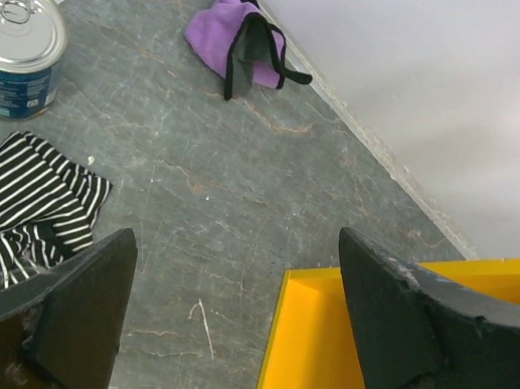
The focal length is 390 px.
From the jaws, how far left or right is the can located at column 8, row 26?
A: left: 19 centimeters B: right: 19 centimeters
A: left: 19 centimeters
From the tips of the fingers, how far is it to the purple cloth located at column 231, row 36?
A: 39 centimeters B: 24 centimeters
A: 39 centimeters
Estimate how much forward motion is left before the fingertips come level with the can located at column 8, row 26.
A: 36 centimeters B: 22 centimeters
B: 22 centimeters
